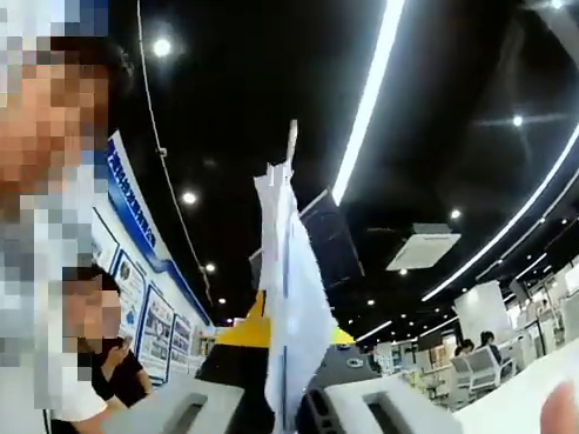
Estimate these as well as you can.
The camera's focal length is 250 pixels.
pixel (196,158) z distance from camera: 7.4 ft
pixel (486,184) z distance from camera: 8.4 ft
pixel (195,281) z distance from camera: 13.0 ft
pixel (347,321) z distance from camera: 16.2 ft
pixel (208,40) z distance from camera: 4.6 ft
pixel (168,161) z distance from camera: 7.4 ft
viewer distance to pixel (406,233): 10.0 ft
